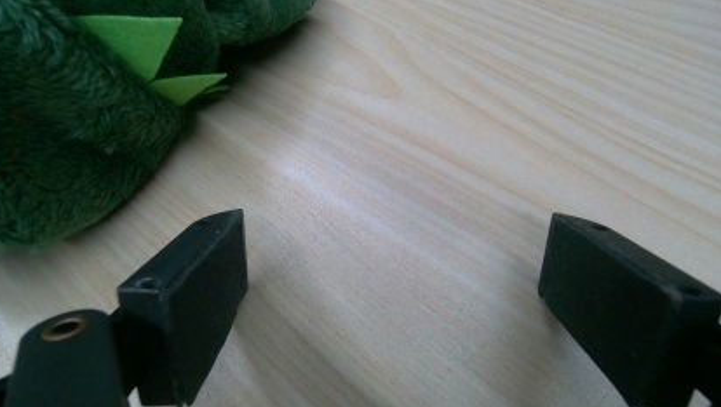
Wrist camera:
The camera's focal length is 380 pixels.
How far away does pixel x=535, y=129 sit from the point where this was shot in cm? Estimated at 13.1 centimetres.
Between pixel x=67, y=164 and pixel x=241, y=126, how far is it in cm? approx 5.2 centimetres
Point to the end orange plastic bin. The camera can't see the end orange plastic bin from here.
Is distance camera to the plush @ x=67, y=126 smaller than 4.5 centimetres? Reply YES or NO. NO
